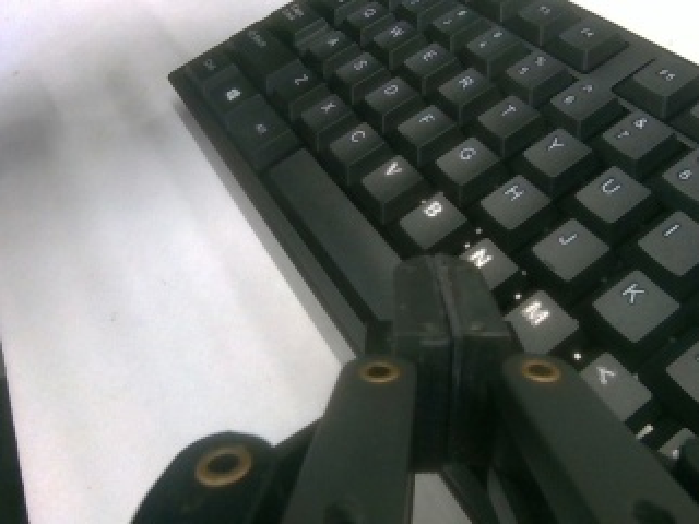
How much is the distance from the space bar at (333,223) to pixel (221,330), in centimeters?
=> roughly 4.7 cm
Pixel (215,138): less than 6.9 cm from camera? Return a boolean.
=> false
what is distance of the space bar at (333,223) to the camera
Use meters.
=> roughly 0.132 m
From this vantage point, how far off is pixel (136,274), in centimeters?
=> roughly 16.3 cm
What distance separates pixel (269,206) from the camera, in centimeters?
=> roughly 14.6 cm
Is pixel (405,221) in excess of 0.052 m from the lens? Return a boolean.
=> true
